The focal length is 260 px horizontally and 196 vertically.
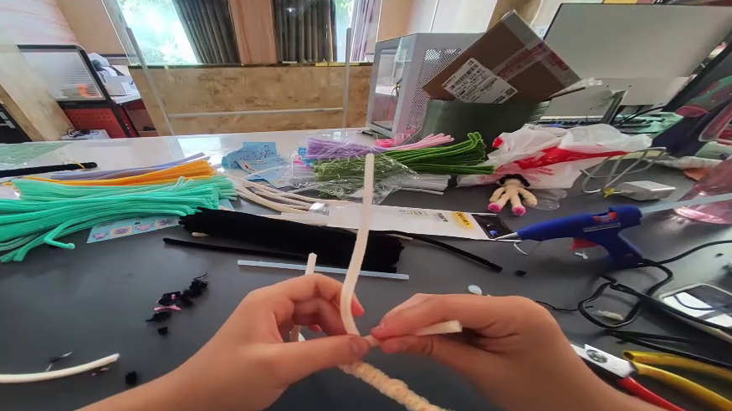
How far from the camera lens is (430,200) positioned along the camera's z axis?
0.52 meters

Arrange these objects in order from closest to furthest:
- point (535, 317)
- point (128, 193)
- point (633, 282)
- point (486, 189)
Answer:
point (535, 317)
point (633, 282)
point (128, 193)
point (486, 189)

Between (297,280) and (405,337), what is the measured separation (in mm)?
73

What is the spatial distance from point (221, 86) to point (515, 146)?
2.36 m

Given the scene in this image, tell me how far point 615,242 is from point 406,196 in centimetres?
27.4

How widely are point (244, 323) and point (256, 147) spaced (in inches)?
26.60

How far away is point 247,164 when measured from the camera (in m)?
0.64

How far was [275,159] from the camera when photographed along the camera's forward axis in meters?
0.70

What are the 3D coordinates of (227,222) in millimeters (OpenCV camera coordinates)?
(-207, 32, 363)

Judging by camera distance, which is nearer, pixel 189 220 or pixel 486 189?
pixel 189 220

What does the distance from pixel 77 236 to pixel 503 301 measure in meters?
0.53

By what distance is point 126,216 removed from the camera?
35.4cm

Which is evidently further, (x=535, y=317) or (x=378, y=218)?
(x=378, y=218)

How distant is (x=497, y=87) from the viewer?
0.64 meters

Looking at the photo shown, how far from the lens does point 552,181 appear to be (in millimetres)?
553

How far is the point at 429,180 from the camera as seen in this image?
523mm

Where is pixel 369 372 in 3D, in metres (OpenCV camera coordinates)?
(0.003, 0.119, 0.131)

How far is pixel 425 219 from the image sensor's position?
0.41 meters

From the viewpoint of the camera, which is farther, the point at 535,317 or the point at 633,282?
the point at 633,282

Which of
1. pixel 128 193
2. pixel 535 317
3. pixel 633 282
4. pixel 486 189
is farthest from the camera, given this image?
pixel 486 189

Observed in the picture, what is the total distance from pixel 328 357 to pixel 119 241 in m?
0.39

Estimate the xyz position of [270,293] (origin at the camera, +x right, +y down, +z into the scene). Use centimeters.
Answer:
(-5.6, 6.9, 14.0)

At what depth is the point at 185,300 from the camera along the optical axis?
0.23 meters
